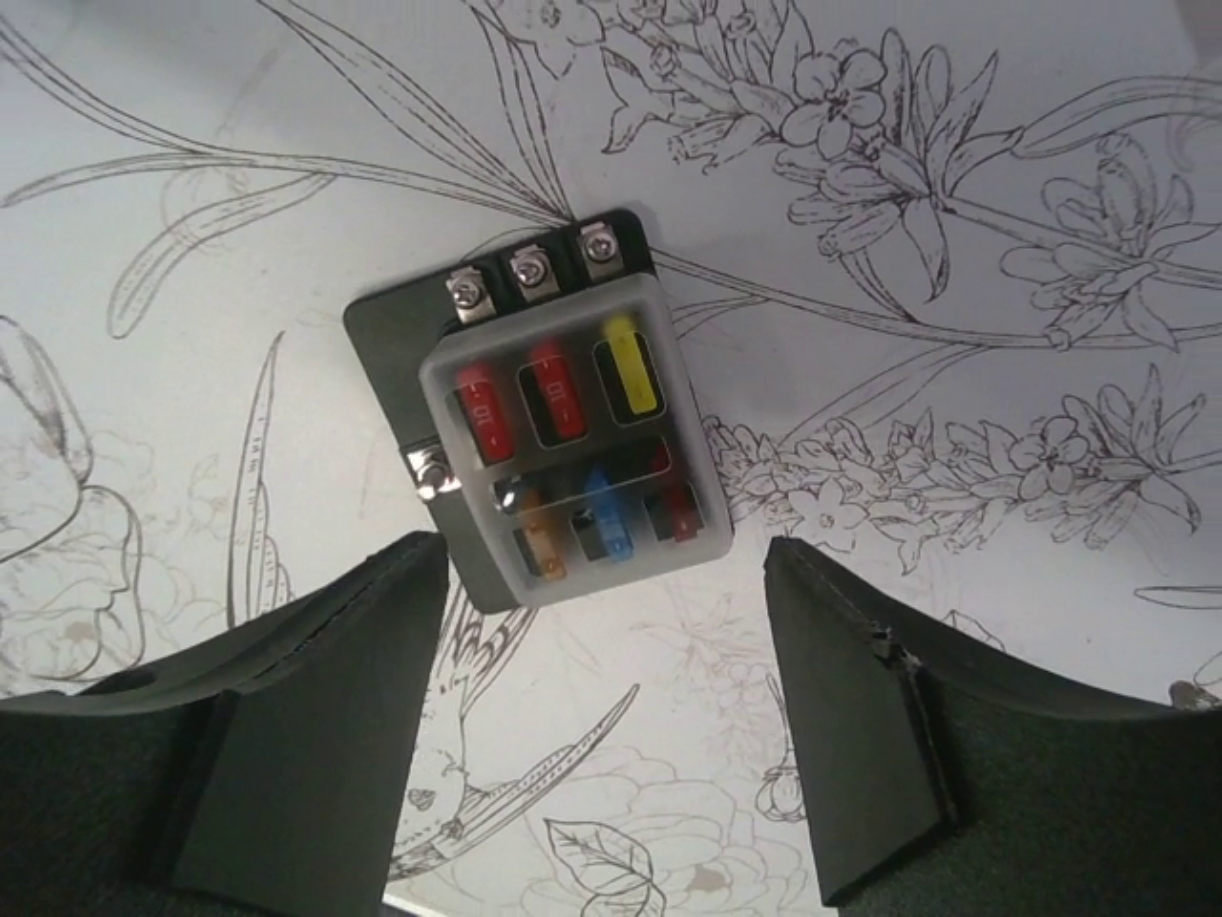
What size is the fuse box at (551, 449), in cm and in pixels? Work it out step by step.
Real size ~ 7.8 cm
Endpoints: (487, 254), (598, 590)
Apparent size = sqrt((598 - 487)**2 + (590 - 254)**2) = 354 px
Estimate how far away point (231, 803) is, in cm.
6.6
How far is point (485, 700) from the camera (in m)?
0.212
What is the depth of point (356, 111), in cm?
15.7
